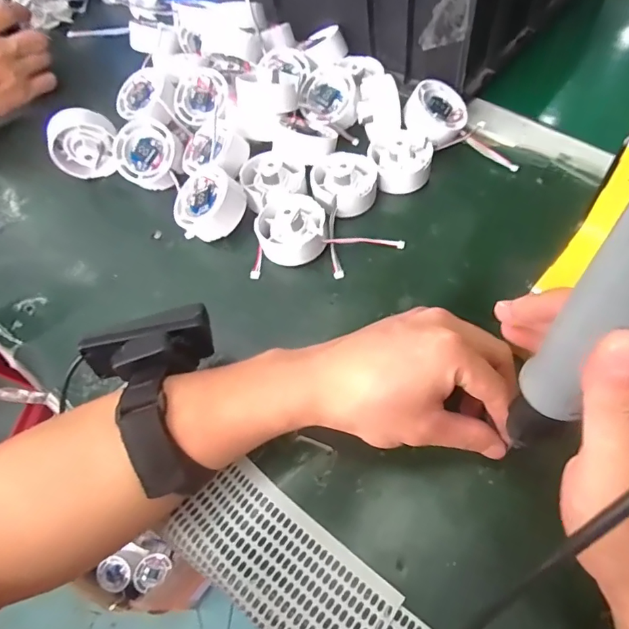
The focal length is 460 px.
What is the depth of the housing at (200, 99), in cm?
44.4
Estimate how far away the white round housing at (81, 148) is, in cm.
41.0
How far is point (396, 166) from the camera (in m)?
0.394
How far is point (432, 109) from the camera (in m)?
0.404
